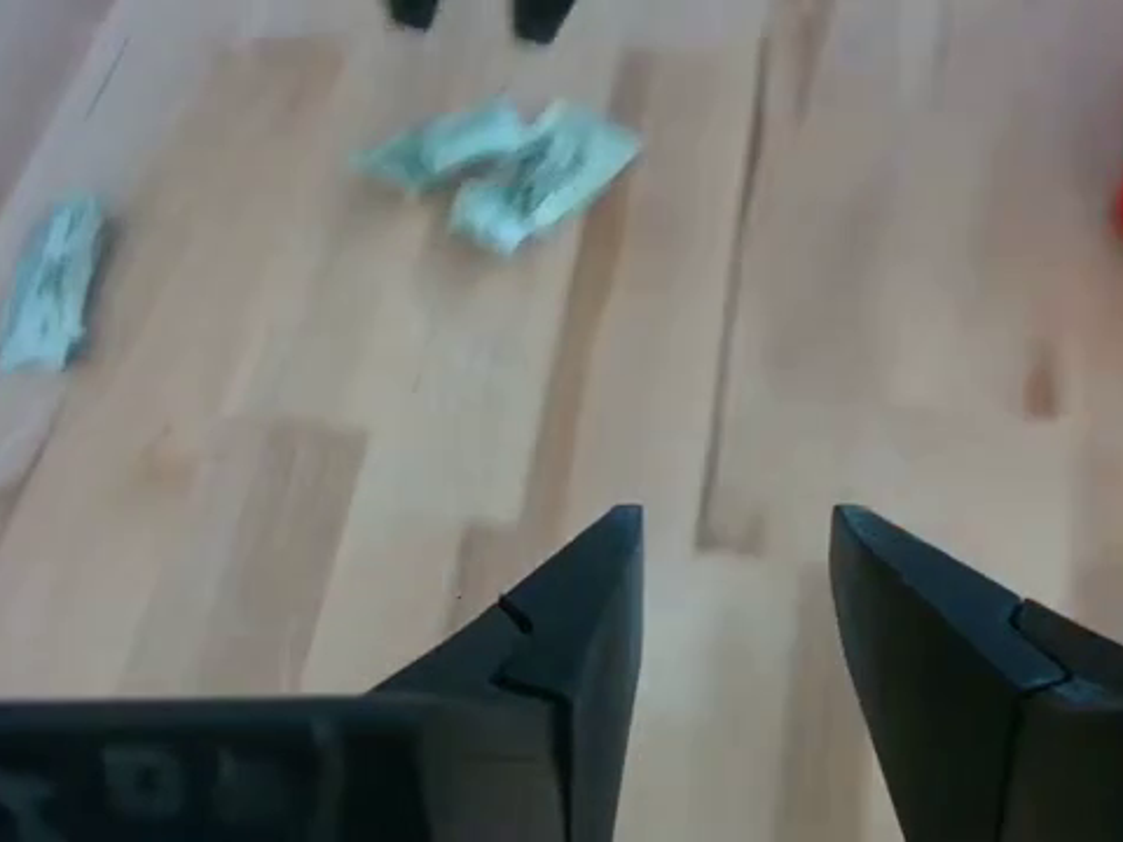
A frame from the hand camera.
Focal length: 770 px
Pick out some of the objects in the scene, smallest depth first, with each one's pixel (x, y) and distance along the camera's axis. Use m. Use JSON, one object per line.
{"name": "light green candy packet", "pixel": [422, 157], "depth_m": 0.213}
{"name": "light green candy packet", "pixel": [574, 155], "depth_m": 0.218}

